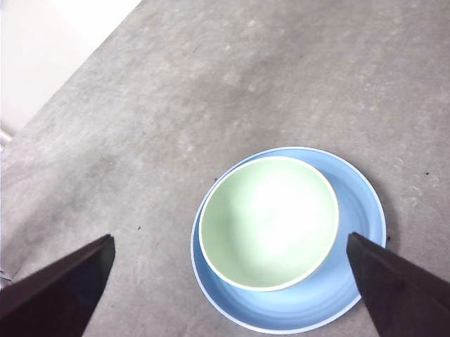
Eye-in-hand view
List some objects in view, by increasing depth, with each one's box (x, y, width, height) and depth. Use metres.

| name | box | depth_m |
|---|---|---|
| blue plate | [191, 147, 195, 187] | 0.291 |
| light green bowl | [199, 157, 140, 134] | 0.336 |

